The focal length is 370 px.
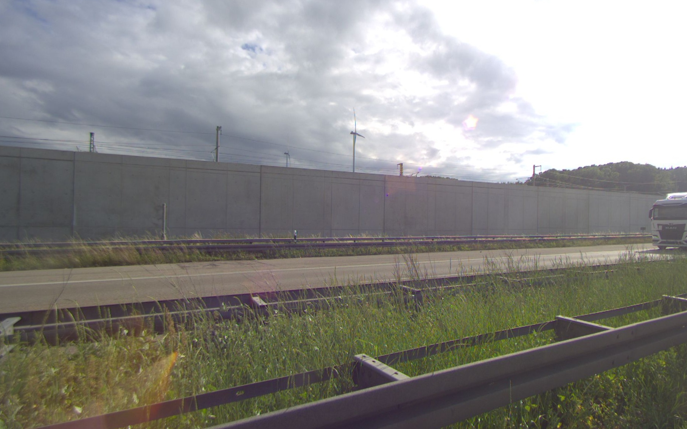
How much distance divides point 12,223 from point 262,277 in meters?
16.3

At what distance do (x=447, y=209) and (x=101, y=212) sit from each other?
25.8 metres

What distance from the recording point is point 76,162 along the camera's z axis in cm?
2000

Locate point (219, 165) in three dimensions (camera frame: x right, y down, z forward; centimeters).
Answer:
(-772, -294, 2352)

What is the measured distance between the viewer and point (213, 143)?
43413 mm

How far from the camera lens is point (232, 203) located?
78.3ft

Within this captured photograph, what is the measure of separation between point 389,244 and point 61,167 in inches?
715

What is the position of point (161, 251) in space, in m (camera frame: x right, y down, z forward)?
(-8.00, 1.56, 16.54)

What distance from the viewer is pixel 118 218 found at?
20.9 meters

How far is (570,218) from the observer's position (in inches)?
1683

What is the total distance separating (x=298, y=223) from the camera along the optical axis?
85.7 feet

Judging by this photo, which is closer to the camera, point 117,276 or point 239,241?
point 117,276

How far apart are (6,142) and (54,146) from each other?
1837 millimetres

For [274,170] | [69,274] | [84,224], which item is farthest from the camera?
[274,170]

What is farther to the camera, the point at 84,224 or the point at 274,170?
the point at 274,170

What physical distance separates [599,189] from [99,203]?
2048 inches

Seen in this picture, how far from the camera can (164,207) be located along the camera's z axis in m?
22.0

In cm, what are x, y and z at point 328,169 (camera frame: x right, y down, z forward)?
(-110, -319, 2725)

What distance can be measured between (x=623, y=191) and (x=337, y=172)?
43231 millimetres

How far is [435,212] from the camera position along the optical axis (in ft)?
106

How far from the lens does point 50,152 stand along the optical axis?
19482 millimetres

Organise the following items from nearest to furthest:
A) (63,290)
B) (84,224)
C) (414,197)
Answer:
(63,290) < (84,224) < (414,197)

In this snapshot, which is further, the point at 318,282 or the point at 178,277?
the point at 178,277
